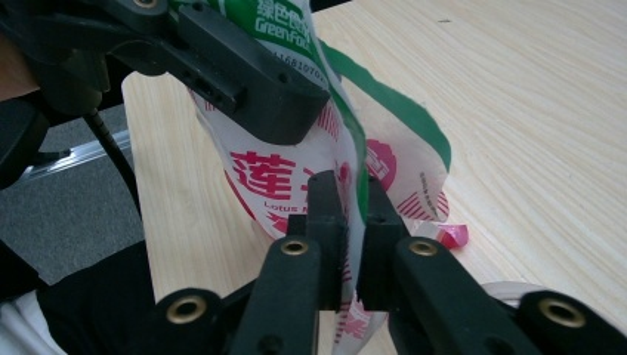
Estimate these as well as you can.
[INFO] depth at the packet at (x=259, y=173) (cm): 13.6
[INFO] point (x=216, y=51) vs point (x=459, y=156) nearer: point (x=216, y=51)
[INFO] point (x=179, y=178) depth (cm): 27.6
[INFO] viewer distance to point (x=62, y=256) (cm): 93.3
